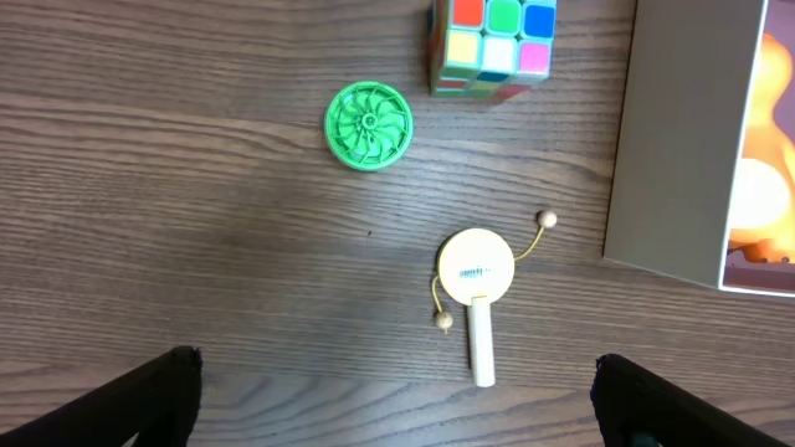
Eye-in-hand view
Operator: Suppose wrapping paper unrolled sideways across the frame reached the colour cube at (492, 35) first and the green round toy second. Which edge, left or right, did it start at?
Robot: right
Operator: If you sort the green round toy and the colour cube at (492, 35) by x ascending, which is at index 0, the green round toy or the colour cube at (492, 35)?
Robot: the green round toy
Operator: If a horizontal line sweeps up the photo from its bottom edge, which would it touch first, the colour cube at (492, 35) or the green round toy?
Robot: the green round toy
Operator: If y coordinates were measured upward from the bottom edge of the photo, which of the green round toy or the colour cube at (492, 35) would have the smaller y?
Robot: the green round toy
